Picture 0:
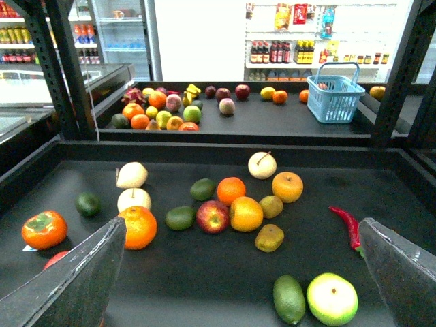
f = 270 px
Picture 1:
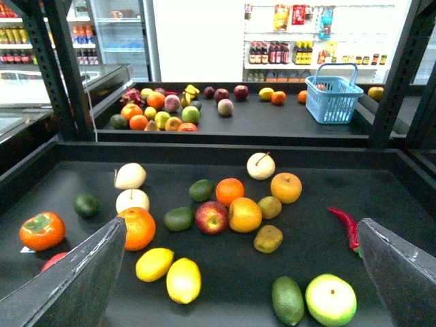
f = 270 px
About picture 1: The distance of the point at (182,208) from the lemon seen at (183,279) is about 8 in.
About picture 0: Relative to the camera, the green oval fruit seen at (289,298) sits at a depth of 19 in.
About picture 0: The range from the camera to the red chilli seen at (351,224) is 26 in.
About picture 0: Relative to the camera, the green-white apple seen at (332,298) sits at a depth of 18 in.
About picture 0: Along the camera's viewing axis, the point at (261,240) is 24 in out.
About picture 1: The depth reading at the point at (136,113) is 52 in.
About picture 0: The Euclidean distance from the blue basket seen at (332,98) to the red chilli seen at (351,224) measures 33 in.
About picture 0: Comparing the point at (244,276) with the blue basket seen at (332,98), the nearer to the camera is the point at (244,276).
